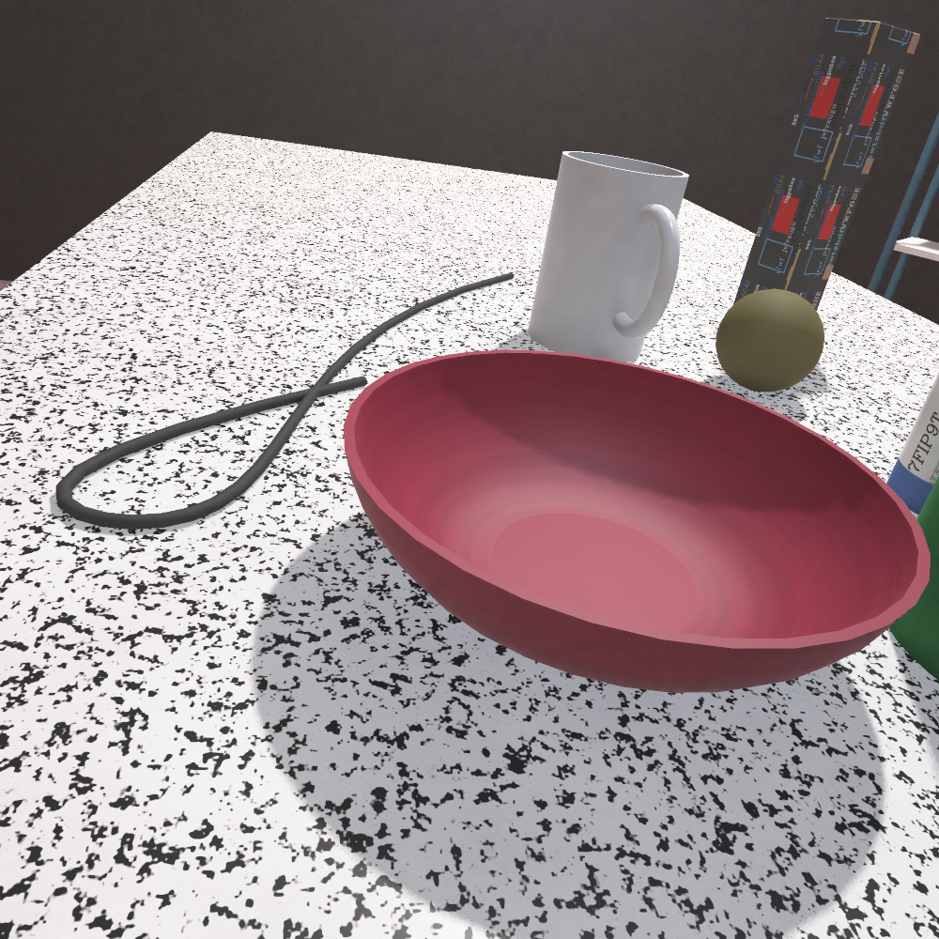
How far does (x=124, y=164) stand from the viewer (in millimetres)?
2847

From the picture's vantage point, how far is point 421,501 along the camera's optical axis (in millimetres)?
250

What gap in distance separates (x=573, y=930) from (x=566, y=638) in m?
0.055

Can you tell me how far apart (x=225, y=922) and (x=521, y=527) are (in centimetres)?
15.3

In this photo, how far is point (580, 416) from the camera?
0.301 metres

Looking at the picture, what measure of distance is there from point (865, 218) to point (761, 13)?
92.6cm

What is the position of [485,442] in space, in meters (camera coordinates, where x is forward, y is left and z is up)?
(0.286, -0.006, 0.010)

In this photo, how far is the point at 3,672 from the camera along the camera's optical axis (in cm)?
18.1

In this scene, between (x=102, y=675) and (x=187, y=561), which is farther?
(x=187, y=561)

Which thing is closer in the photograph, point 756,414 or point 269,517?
point 269,517

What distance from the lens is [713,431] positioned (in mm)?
290

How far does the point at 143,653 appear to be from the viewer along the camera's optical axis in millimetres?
193

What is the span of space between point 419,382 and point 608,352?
20.1 centimetres

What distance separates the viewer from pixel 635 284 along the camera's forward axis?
0.422 m

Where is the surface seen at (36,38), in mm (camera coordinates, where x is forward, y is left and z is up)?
(2634, 1494, 1485)

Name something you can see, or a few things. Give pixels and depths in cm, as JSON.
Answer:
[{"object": "box", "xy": [827, 155], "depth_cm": 47.2}]

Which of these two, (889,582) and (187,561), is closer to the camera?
(889,582)

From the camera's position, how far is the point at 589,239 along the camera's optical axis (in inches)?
16.20
